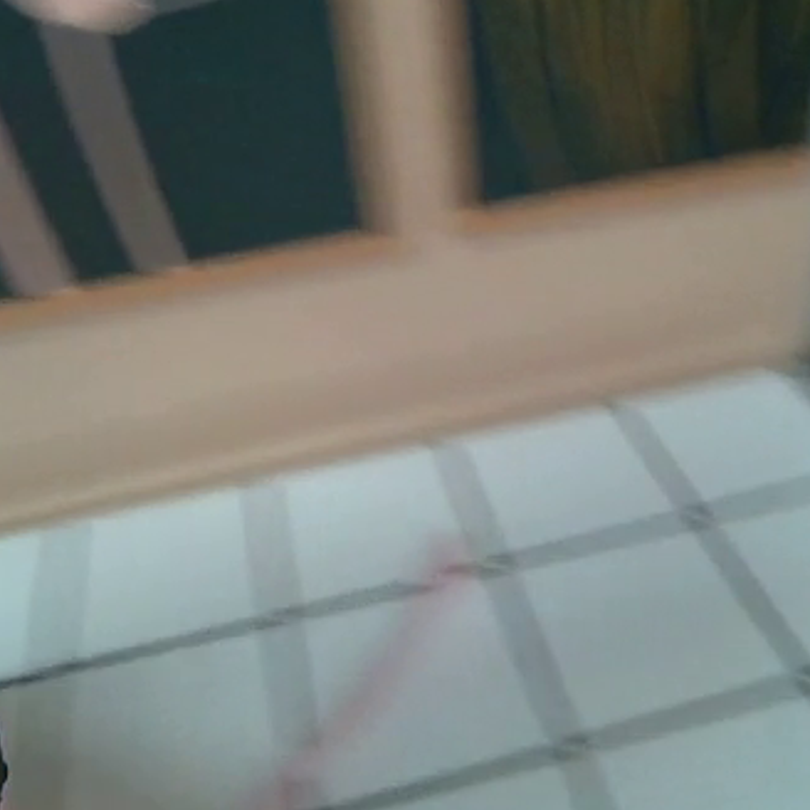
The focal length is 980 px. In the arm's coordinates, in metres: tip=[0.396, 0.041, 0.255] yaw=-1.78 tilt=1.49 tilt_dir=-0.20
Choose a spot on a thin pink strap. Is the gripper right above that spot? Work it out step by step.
Thin pink strap: at (376, 685)
Spot straight below the gripper: below the image
Gap right in the image: about -0.056 m
Gap up in the image: about 0.212 m
Image right, in the arm's axes = (cos(yaw), sin(yaw)) = (cos(-1.78), sin(-1.78)) = (-0.208, -0.978)
Image up, in the arm's axes = (-sin(yaw), cos(yaw)) = (0.978, -0.208)
Move = gap right * image right + gap up * image up = -0.056 * (-0.208, -0.978) + 0.212 * (0.978, -0.208) = (0.219, 0.011) m
Target = tip + move = (0.396, 0.041) + (0.219, 0.011) = (0.615, 0.052) m
Length of the move = sqrt(0.219^2 + 0.011^2) = 0.219 m
Lined up (within 0.02 m)? 0.219 >= 0.02, so no
